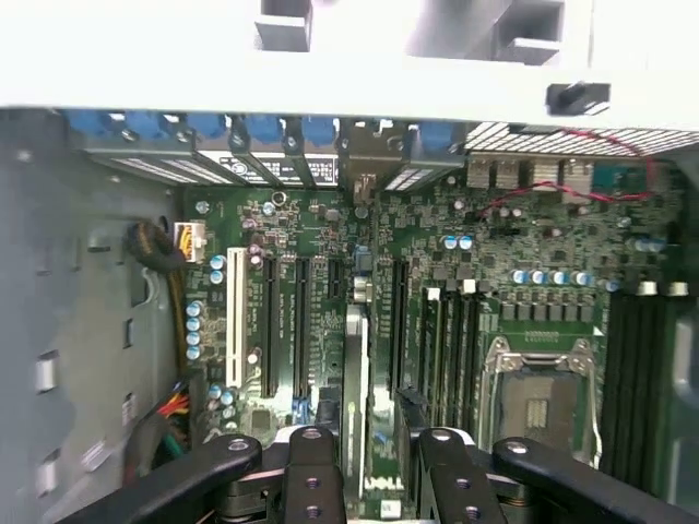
Question: Point [244, 389] is how far from the camera?
Answer: The depth is 10.8 inches.

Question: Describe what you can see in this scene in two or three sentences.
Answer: I'm looking into an open metal computer case with a green circuit board inside, covered in slots, small components and a metal-framed processor socket on the right. A row of blue clips runs along the expansion slot covers at the top, and a thin red cable crosses the upper right. My black gripper fingers reach in from the bottom edge.

Question: Give me the depth of point [204, 355].
Answer: 10.8 inches or so.

Question: How far off is point [206, 79] from whoever took this picture?
Answer: 4.7 inches or so.

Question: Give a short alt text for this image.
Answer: Robot gripper over an open computer case

Question: So how far away from us is the motherboard at [523, 241] in this picture?
Answer: Its depth is about 10.9 inches.

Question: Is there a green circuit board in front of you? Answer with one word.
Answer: Yes

